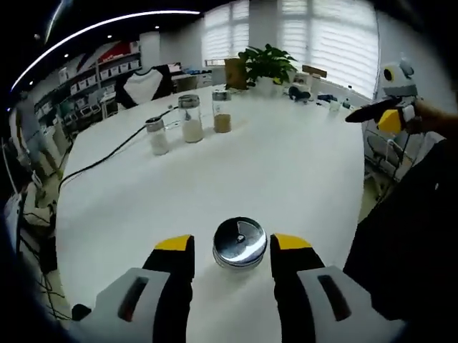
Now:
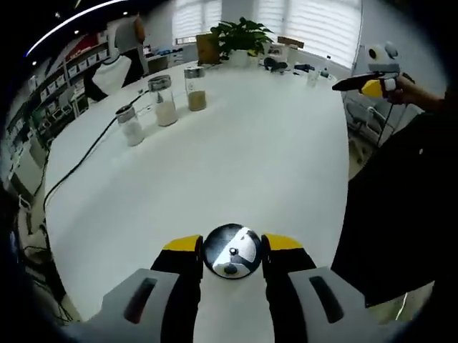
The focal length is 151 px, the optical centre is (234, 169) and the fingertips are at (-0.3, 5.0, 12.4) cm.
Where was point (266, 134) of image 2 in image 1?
[284, 160]
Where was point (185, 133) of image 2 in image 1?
[210, 151]
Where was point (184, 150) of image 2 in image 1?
[206, 167]
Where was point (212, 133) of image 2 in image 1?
[234, 155]
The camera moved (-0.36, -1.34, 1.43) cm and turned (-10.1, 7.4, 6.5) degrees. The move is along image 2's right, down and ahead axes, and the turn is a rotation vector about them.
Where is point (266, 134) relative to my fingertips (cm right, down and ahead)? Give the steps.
Match in image 1: (284, 160)
Lens distortion: small
Corrected for the turn = (284, 160) rotated by (10.1, -7.4, -6.5) degrees = (261, 129)
Shift in x = 261 - 266 = -5 px, too small to triangulate
Depth by eye ~ 32.3 cm
Right of the camera ~ 7.2 cm
Down from the camera ~ -7.8 cm
Offset = (right, down, depth) - fingertips = (7.2, -7.8, 32.3) - (-0.3, 5.0, 12.4) = (7.5, -12.8, 19.9) cm
Between the fingers? no
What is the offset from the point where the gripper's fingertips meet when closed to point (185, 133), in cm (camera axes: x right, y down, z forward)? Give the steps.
Match in image 1: (210, 151)
Lens distortion: small
Corrected for the turn = (210, 151) rotated by (10.1, -7.4, -6.5) degrees = (185, 126)
Shift in y = 126 - 133 = -7 px, too small to triangulate
Depth by eye ~ 31.9 cm
Right of the camera ~ -10.8 cm
Down from the camera ~ -8.2 cm
Offset = (right, down, depth) - fingertips = (-10.8, -8.2, 31.9) - (-0.3, 5.0, 12.4) = (-10.5, -13.2, 19.5) cm
Between the fingers? no
